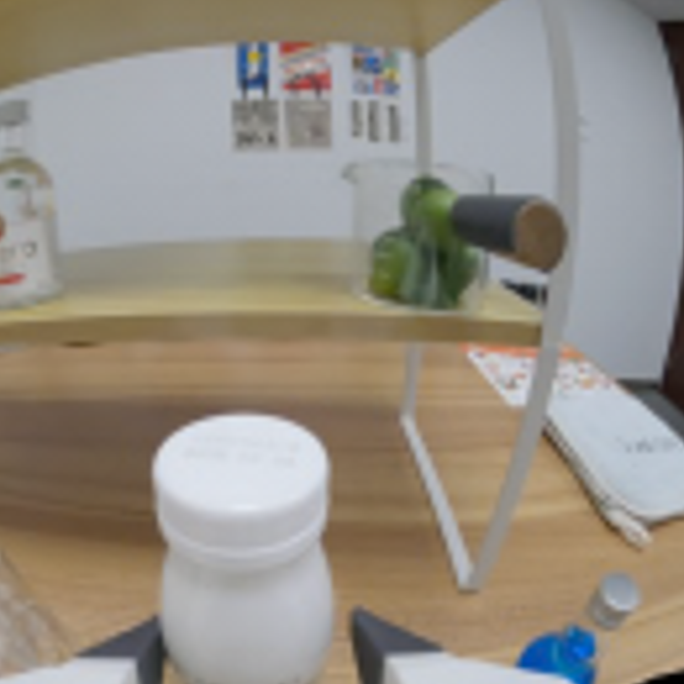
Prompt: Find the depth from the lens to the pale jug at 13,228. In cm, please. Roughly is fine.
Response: 15

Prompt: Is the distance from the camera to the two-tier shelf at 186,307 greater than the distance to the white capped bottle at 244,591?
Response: yes

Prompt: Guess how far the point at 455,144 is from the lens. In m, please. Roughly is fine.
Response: 1.89

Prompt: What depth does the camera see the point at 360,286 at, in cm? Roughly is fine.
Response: 19

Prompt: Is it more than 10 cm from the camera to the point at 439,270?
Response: yes

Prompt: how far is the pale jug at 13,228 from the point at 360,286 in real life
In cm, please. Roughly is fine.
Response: 15

